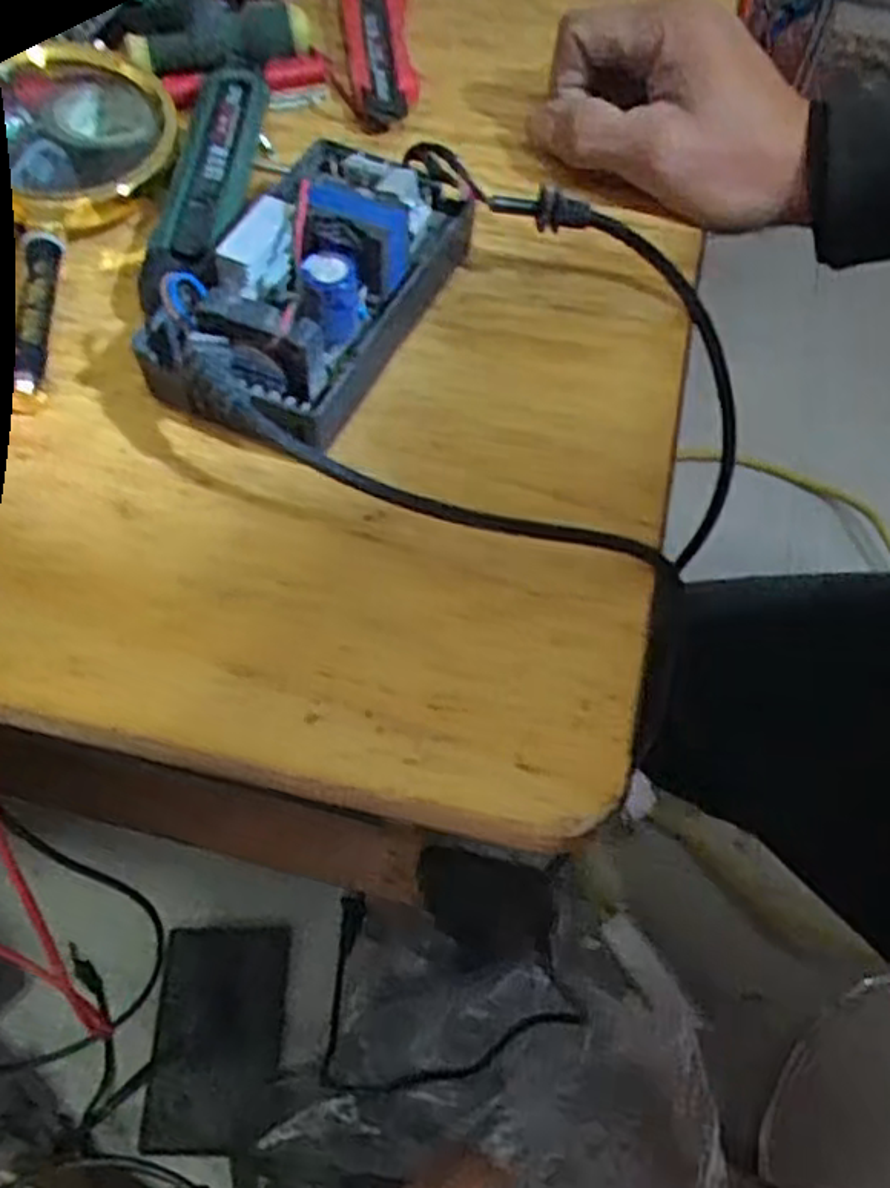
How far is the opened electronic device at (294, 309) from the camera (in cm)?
32.5
